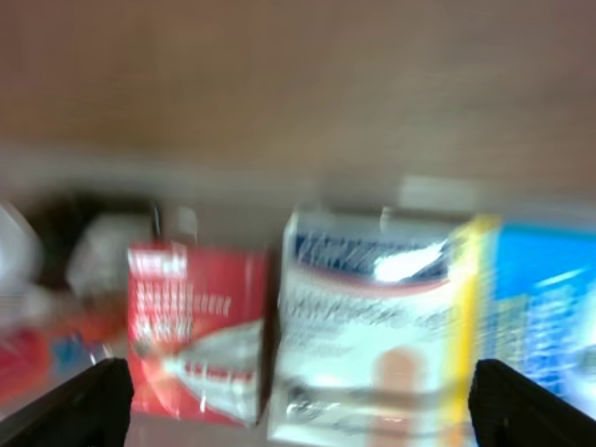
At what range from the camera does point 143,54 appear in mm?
235

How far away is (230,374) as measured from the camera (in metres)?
0.19

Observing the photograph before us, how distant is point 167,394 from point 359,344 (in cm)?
8.9

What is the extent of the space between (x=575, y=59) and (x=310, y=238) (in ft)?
0.51

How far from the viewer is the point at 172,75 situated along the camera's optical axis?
23.3 centimetres

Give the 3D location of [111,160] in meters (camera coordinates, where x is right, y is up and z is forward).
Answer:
(-0.104, 0.035, 0.240)

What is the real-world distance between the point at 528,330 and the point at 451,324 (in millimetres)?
33

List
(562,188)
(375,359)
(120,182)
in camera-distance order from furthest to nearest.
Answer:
(120,182) → (562,188) → (375,359)

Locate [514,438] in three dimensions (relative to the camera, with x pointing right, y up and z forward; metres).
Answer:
(0.039, -0.038, 0.077)

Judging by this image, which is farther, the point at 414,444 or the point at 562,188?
the point at 562,188

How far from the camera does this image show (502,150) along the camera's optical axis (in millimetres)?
213

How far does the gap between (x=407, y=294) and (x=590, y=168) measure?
0.12 metres

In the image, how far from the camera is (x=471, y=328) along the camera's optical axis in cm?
17.9

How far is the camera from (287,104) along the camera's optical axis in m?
0.23

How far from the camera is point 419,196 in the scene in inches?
8.64

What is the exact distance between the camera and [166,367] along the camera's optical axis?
0.631 feet

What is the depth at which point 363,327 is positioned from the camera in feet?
0.60

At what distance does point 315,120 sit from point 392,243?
3.24 inches

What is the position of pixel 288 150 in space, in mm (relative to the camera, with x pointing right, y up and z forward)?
(-5, 38, 227)

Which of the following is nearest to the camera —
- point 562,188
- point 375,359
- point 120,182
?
point 375,359

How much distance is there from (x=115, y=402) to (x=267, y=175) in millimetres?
155

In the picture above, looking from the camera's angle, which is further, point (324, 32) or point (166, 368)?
point (324, 32)

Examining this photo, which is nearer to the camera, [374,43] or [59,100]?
[374,43]
